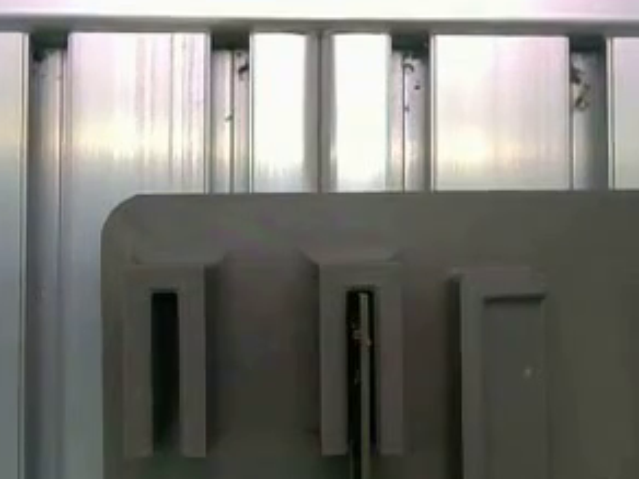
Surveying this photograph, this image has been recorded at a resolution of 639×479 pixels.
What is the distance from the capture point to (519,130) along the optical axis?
0.193 m

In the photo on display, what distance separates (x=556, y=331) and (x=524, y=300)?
14 millimetres

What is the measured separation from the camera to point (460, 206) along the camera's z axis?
184mm

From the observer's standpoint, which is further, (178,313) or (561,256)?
(561,256)

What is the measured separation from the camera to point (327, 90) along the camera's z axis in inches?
7.59

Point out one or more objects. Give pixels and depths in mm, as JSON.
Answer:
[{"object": "slot block", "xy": [327, 342], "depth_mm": 162}]

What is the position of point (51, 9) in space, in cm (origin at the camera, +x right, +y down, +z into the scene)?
(-5.9, -5.1, 18.9)

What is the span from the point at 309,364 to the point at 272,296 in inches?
0.63

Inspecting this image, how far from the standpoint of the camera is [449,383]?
0.181 m

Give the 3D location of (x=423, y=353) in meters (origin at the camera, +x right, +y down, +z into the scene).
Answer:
(0.022, 0.024, 0.182)

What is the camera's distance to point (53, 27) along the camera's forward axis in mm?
189

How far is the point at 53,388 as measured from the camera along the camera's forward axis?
189 mm

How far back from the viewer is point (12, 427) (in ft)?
0.613

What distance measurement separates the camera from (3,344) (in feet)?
0.615

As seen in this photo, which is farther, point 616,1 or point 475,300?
point 616,1

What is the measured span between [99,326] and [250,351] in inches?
1.34

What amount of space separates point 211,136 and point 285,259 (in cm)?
3.3
